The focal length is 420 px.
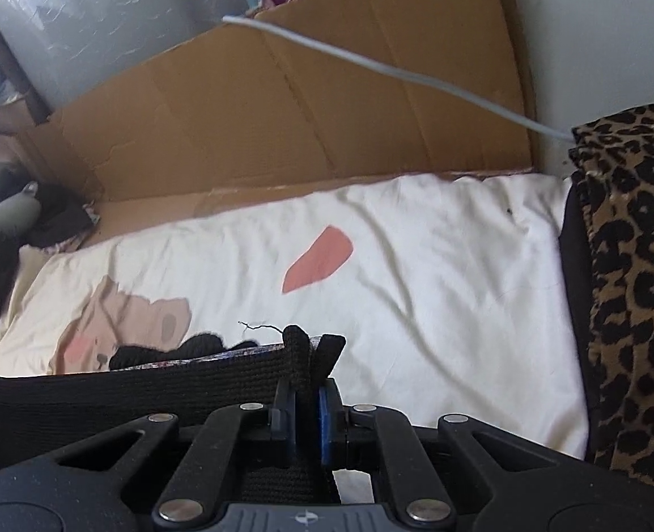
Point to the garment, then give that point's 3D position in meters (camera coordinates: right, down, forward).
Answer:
(114, 403), at (-0.101, 0.065, 0.176)

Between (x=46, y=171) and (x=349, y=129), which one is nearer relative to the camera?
(x=349, y=129)

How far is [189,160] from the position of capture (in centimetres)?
57.8

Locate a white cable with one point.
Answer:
(398, 73)

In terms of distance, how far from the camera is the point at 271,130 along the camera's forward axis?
0.479 meters

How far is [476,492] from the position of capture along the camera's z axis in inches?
2.53

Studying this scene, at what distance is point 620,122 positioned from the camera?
26.2 cm

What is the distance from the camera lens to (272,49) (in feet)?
1.269

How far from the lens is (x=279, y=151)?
19.60 inches

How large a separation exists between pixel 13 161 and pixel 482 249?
35.95 inches

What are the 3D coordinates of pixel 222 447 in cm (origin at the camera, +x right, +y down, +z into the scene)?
(-2.0, 3.5, 7.4)

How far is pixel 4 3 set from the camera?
0.463 m

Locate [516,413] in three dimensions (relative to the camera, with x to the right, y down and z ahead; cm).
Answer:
(11.3, 8.5, 22.2)

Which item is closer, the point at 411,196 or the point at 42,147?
the point at 411,196

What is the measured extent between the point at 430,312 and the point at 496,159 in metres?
0.188

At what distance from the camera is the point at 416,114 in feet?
1.270

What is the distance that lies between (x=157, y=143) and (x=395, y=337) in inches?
18.78

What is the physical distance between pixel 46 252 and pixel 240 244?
42.4cm

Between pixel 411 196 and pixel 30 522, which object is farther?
pixel 411 196
